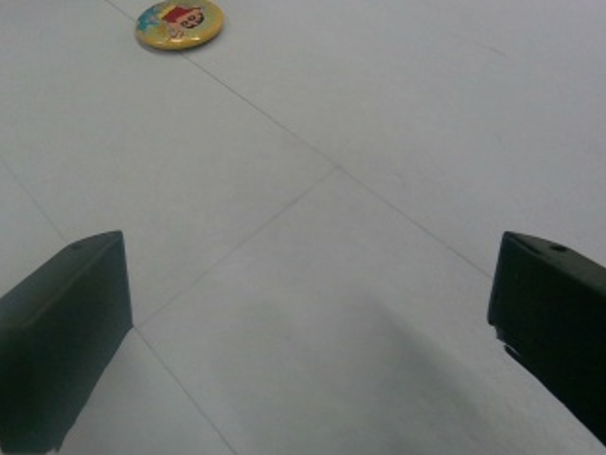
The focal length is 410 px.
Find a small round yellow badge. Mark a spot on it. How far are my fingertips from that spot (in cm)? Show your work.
Where the fingertips would meet: at (304, 251), depth ≈ 11.2 cm
Small round yellow badge: at (178, 23), depth ≈ 19.8 cm
Forward = object depth − fingertip depth = 19.8 − 11.2 = 8.6 cm
Right of the fingertips ≈ -5.4 cm
Down from the fingertips ≈ -10.5 cm
Straight-line distance = √(forward² + right² + down²) = √(8.6² + (-5.4)² + (-10.5)²) = 14.6 cm
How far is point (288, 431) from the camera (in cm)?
11.0
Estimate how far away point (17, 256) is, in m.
0.139
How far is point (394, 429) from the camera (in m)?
0.110
